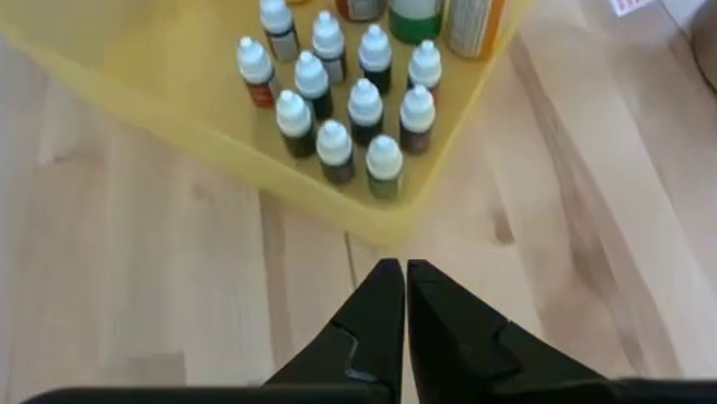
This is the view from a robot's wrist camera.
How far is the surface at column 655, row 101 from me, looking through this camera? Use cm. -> 28.6 centimetres
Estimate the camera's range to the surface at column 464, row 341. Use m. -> 0.070 metres
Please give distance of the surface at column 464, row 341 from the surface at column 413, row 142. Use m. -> 0.206 metres
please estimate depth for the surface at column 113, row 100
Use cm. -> 26.7 centimetres
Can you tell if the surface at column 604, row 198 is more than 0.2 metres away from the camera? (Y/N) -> Y
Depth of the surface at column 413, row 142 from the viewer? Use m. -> 0.268 metres
